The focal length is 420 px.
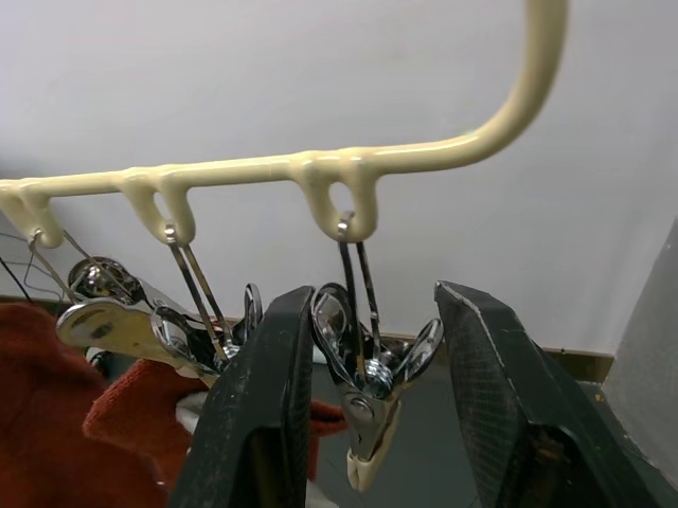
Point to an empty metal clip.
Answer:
[364, 407]

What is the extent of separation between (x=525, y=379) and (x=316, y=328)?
0.048 metres

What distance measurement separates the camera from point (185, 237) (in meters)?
0.123

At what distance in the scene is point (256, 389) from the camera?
65 mm

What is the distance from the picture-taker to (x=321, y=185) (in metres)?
0.097

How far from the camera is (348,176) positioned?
9.7 centimetres

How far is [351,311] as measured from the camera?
105 mm

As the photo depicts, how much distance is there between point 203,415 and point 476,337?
50 millimetres

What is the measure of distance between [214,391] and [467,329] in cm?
5.0

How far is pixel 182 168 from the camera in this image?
0.357 feet

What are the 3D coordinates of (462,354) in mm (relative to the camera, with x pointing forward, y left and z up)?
(86, -26, -22)

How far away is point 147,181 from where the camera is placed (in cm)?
11.0

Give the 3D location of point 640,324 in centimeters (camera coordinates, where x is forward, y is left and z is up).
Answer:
(81.5, -60.1, -14.6)

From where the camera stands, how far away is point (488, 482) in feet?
0.232
